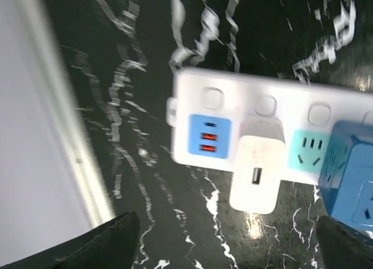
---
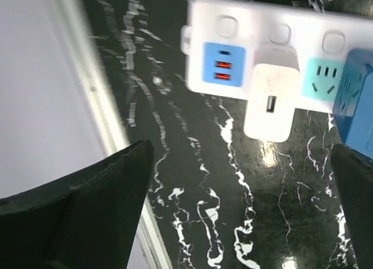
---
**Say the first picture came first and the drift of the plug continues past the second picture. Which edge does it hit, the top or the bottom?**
the top

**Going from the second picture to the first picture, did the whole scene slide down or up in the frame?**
down

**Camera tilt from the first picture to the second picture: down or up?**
down

